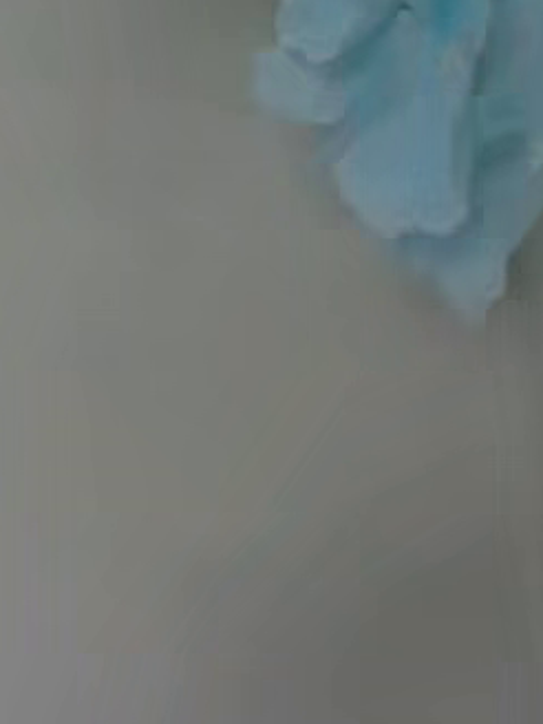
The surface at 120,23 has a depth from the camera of 0.197 m.
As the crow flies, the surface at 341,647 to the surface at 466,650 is 0.036 m.
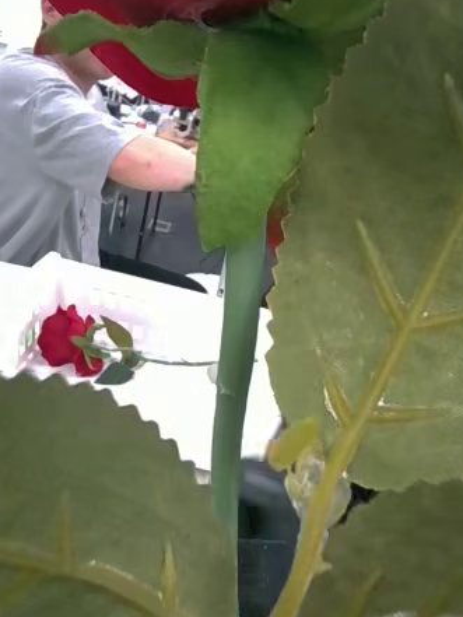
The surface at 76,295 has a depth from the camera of 0.829 m.
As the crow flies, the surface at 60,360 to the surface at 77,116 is 0.454 m.
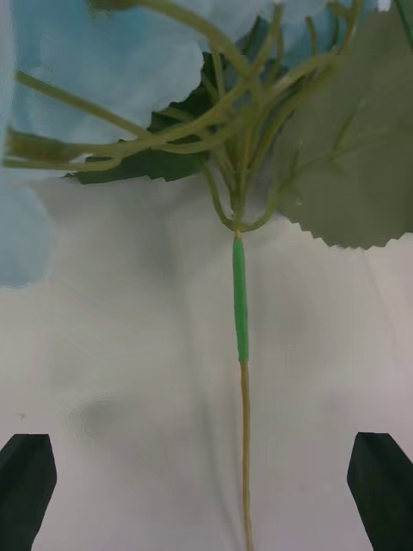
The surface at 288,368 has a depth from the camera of 0.146 m.
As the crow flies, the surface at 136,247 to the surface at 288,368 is 0.083 m.
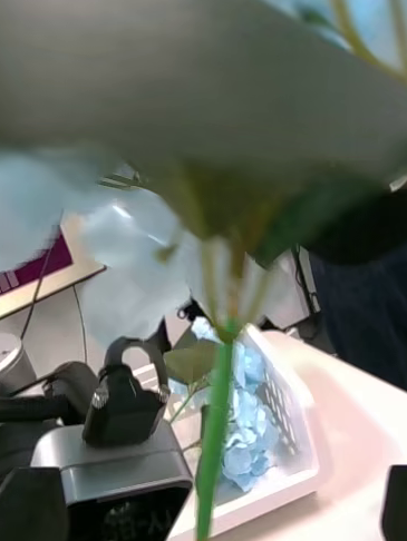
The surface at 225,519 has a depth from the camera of 0.470 m.
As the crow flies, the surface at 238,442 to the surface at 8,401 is 0.350 m.
